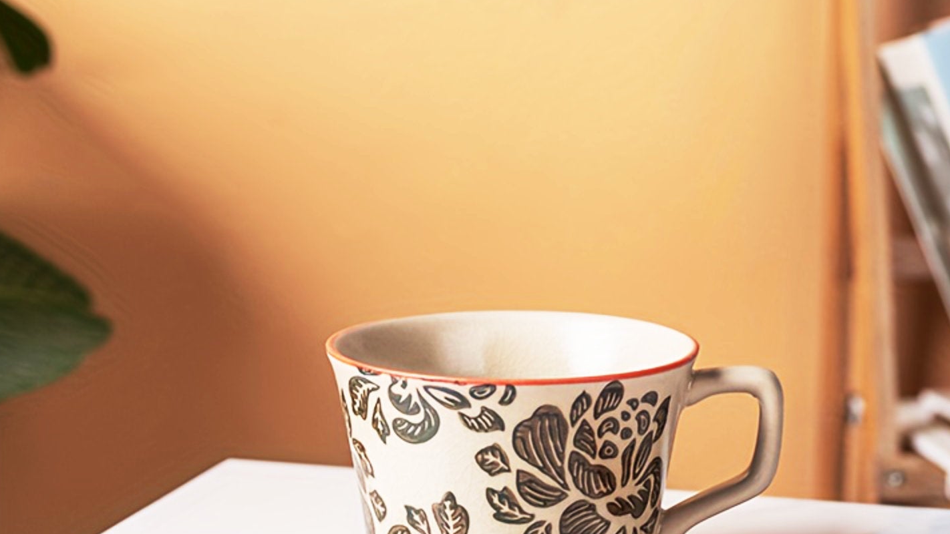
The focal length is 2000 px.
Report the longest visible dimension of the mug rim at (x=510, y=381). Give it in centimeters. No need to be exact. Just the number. 10
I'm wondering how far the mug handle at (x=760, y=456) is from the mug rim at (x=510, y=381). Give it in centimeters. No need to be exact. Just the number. 10
